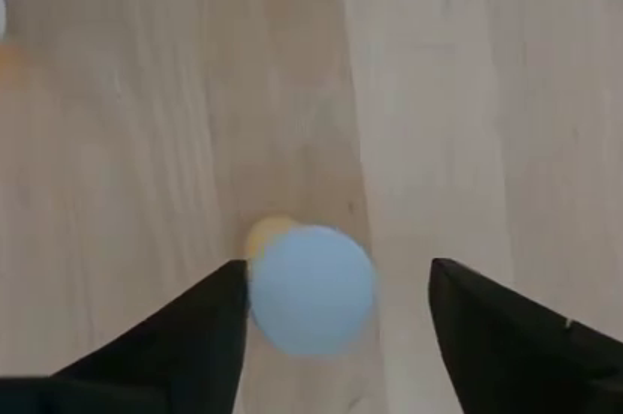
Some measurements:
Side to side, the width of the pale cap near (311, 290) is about 2.6 cm.
